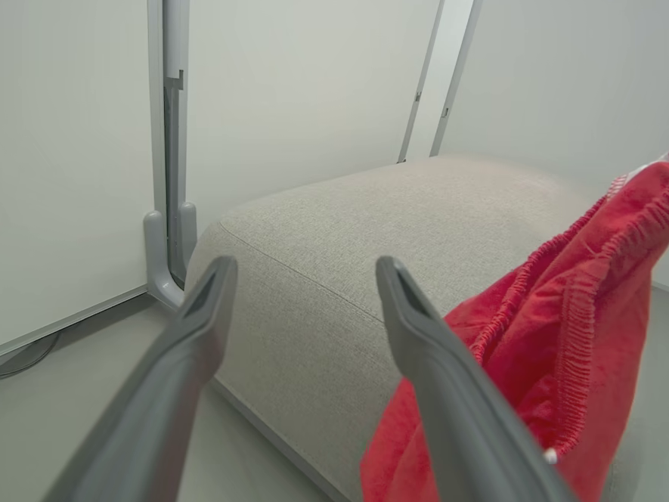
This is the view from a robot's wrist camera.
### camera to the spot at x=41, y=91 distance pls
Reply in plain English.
In camera coordinates, the spot at x=41, y=91 has a depth of 47.7 cm.

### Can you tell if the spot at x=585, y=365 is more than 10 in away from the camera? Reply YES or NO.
NO

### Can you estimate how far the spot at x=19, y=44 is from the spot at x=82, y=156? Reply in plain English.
The real-world distance between the spot at x=82, y=156 and the spot at x=19, y=44 is approximately 16.8 cm.

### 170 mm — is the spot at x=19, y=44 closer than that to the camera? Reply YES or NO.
NO

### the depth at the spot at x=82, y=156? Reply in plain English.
In this image, the depth of the spot at x=82, y=156 is roughly 55.5 cm.

